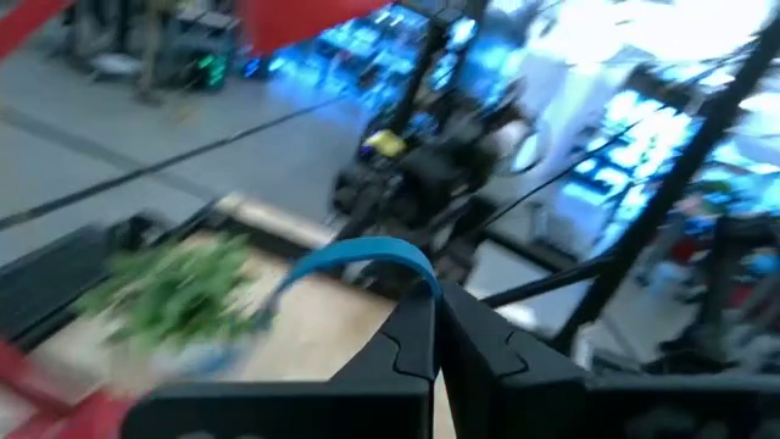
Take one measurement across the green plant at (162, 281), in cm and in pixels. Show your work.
True size ~ 10.0 cm
Edges: (158, 247), (172, 345)
Size in pixels = sqrt((172 - 158)**2 + (345 - 247)**2) = 99 px
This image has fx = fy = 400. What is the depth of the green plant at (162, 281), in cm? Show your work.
Depth = focal length * true size / size in pixels = 400 * 10.0 / 99 = 40.4 cm
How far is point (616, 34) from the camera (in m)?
3.616
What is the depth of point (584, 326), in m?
0.734
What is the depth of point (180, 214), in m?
2.353
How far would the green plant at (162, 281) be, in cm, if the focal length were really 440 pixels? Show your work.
Depth = focal length * true size / size in pixels = 440 * 10.0 / 99 = 44.4 cm
